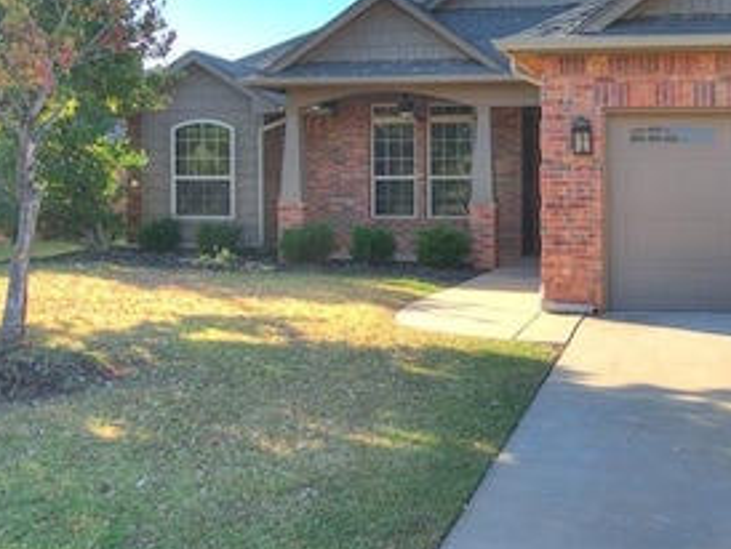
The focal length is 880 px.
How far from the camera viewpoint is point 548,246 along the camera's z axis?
992 centimetres

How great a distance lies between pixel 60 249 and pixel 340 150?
5939 millimetres

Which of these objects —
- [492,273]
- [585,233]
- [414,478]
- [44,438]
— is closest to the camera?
[414,478]

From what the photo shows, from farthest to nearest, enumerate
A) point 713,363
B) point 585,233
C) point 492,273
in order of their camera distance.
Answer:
point 492,273 > point 585,233 > point 713,363

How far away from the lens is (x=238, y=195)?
56.4 ft

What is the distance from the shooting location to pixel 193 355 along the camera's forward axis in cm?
808

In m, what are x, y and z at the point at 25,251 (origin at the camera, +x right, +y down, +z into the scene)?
(-2.58, -0.21, 7.59)

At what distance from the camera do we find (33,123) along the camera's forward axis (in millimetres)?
7476

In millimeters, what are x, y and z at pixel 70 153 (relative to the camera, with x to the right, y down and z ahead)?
(-4930, -2147, 16443)

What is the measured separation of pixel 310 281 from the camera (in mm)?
13040

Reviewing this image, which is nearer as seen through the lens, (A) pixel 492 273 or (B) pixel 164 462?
(B) pixel 164 462

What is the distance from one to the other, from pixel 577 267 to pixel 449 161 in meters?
6.16

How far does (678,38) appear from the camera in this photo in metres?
8.95

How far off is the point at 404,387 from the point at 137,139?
12.5m

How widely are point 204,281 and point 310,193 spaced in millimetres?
3725

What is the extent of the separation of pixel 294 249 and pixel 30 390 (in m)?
8.28

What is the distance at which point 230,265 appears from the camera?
49.4 feet

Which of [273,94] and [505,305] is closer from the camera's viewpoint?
[505,305]

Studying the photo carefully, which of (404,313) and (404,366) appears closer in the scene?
(404,366)

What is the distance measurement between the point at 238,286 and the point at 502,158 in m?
5.30

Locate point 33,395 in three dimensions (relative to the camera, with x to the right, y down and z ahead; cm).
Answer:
(-225, 82, 685)

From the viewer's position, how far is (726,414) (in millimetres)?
5647

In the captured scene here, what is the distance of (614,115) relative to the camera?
959 cm
